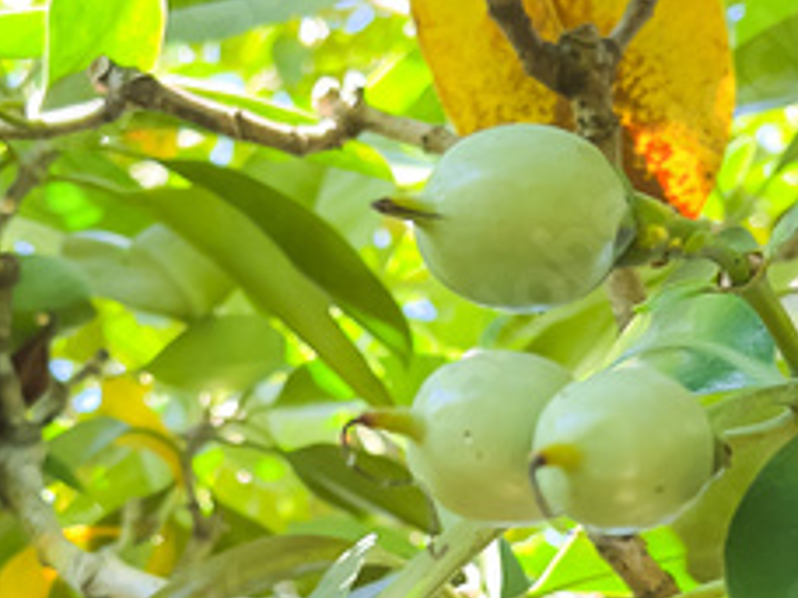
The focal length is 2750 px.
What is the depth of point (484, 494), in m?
0.41
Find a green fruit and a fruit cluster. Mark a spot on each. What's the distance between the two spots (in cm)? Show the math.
Green fruit: pixel (519, 218), depth: about 41.4 cm
Fruit cluster: pixel (526, 400), depth: about 40.6 cm
Offset across the image: about 2.8 cm
Depth offset = 41.4 - 40.6 = 0.8 cm
Total distance = sqrt(offset across the image^2 + depth offset^2) = sqrt(2.8^2 + 0.8^2) = 2.9 cm
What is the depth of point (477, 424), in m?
0.40
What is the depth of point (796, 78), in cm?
71.2
